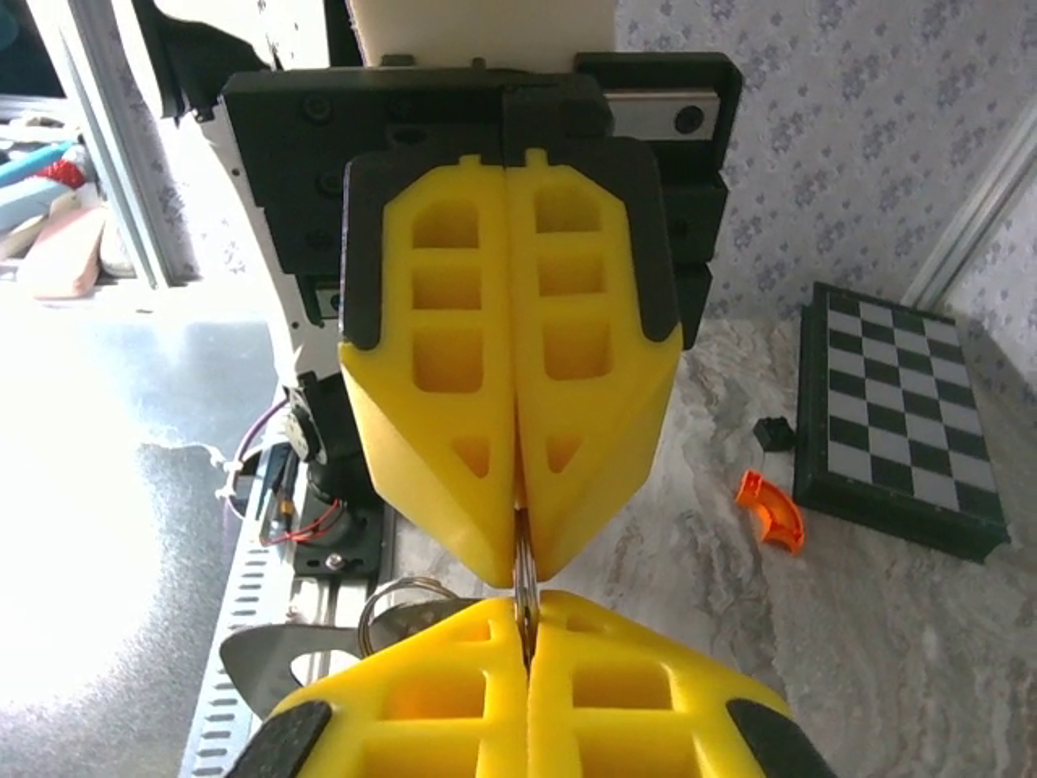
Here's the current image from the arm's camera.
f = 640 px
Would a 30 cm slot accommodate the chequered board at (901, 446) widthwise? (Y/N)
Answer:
Y
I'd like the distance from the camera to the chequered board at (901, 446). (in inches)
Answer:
25.0 in
